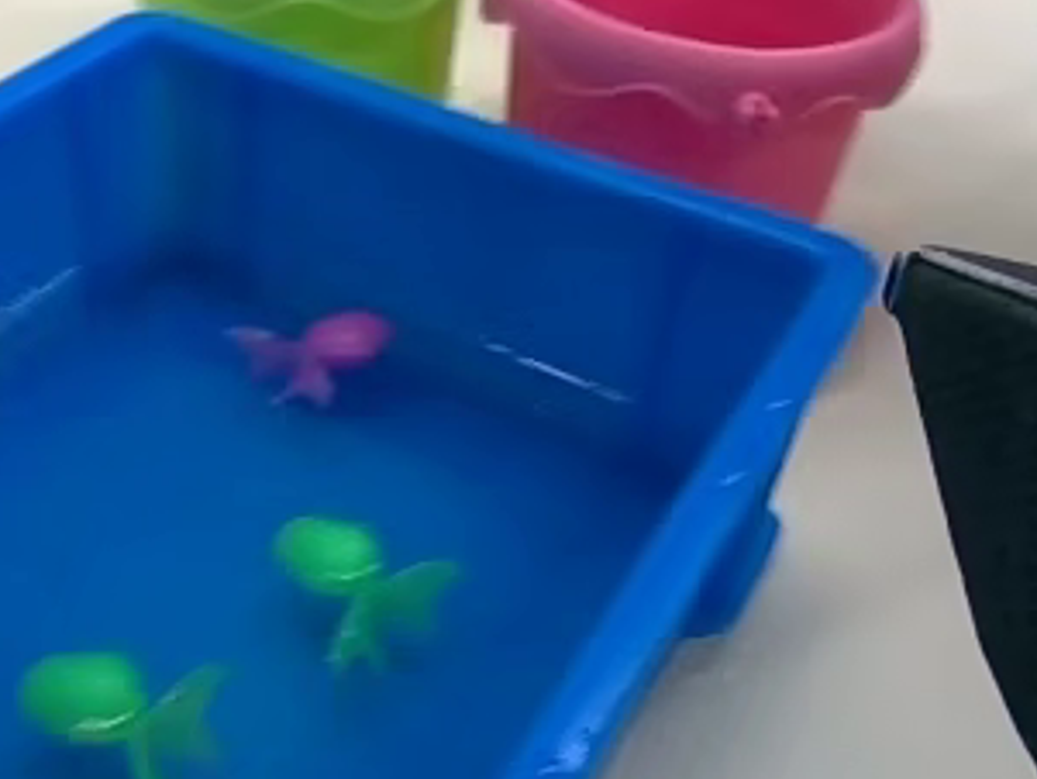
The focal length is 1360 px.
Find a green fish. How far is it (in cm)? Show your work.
Pixel: (335, 560)
Endpoints: (291, 575), (429, 629)
Size in pixels = sqrt((429 - 291)**2 + (629 - 575)**2) = 148 px
Real size ~ 3.2 cm
Distance = focal length * real size / size in pixels = 1360 * 3.2 / 148 = 29.4 cm
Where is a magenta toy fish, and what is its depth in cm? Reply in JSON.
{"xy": [342, 342], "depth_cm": 34.0}
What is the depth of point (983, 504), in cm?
8.7
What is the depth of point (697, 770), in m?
0.267
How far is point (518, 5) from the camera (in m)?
0.352
